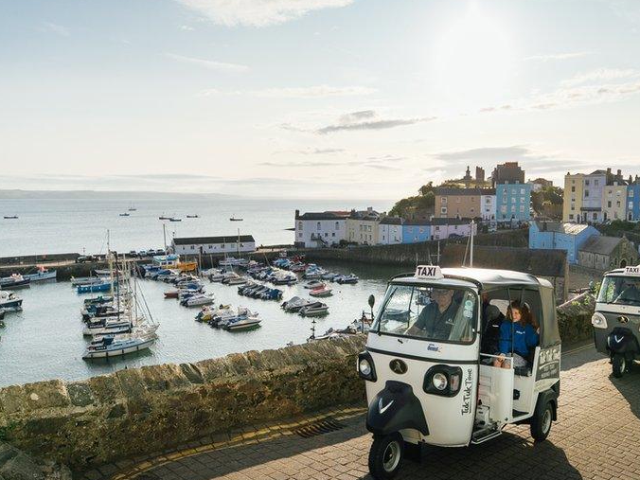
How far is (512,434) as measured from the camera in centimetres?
826

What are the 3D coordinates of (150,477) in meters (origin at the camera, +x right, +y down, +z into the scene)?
(-2.01, 2.83, 6.65)

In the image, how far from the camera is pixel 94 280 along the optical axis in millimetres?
78282

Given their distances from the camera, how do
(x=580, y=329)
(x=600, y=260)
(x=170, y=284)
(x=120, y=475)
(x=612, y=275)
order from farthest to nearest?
(x=170, y=284) → (x=600, y=260) → (x=580, y=329) → (x=612, y=275) → (x=120, y=475)

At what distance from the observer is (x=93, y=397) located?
22.9 ft

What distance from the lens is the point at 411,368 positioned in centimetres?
669

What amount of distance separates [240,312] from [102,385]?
48001mm

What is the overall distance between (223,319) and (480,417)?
47.7 meters

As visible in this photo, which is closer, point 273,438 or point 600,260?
point 273,438

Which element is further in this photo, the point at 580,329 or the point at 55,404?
the point at 580,329

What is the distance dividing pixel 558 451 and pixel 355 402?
333 centimetres

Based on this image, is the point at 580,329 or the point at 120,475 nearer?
the point at 120,475

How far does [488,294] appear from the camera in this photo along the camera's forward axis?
8.23 metres

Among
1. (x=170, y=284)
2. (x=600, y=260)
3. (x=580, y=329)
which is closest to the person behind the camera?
(x=580, y=329)

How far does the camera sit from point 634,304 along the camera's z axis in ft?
37.9

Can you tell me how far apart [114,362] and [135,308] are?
517 inches

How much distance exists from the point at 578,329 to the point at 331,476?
36.6 ft

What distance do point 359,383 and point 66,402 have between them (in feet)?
15.3

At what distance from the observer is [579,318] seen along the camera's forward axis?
15.1 m

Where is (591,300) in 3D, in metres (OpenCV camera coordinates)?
(8.53, 1.91, 16.46)

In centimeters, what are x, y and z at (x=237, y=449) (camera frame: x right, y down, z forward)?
(-111, 285, 750)

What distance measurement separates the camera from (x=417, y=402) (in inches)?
260

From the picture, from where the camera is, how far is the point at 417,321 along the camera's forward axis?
23.1 feet
